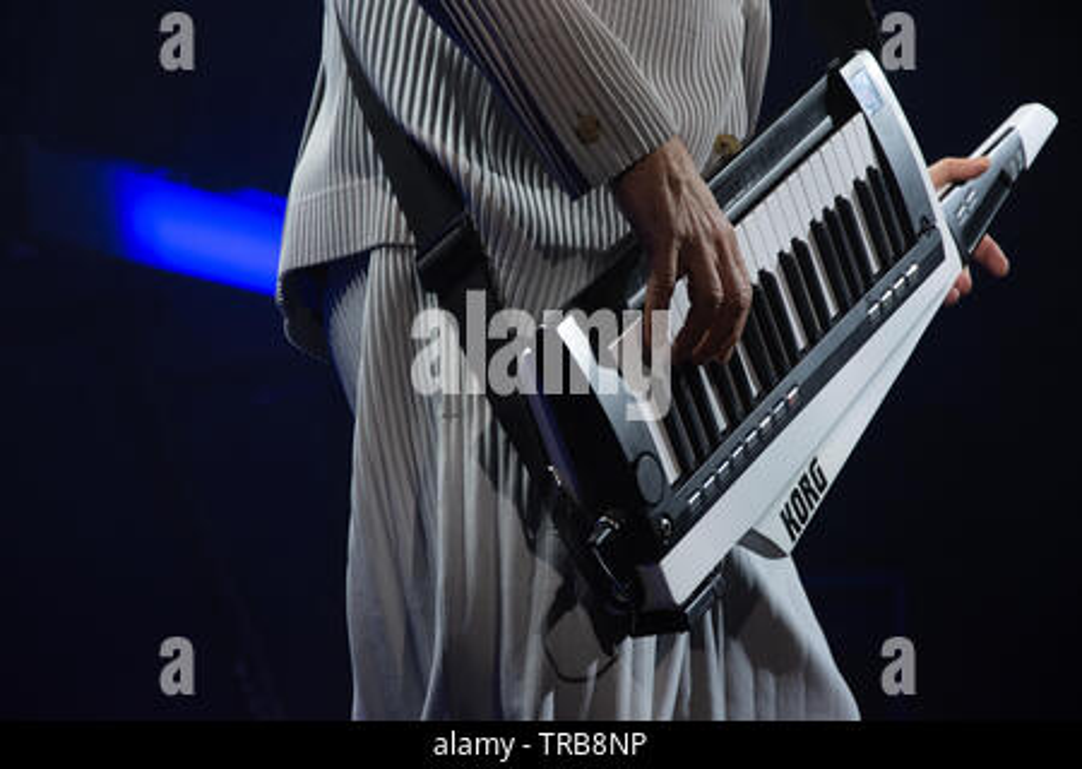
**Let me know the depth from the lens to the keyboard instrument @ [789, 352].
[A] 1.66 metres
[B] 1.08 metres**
A

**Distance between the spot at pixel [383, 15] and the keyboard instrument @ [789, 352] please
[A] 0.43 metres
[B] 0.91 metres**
A

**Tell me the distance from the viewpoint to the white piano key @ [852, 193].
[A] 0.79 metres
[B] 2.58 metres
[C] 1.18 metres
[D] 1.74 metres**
D

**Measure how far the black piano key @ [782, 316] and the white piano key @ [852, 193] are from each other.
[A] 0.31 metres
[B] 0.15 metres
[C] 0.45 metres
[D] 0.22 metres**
B

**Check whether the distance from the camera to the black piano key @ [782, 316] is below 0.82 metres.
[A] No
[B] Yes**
A

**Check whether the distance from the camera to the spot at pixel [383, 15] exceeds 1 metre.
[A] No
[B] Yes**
B

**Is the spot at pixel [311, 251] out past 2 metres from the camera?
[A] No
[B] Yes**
A

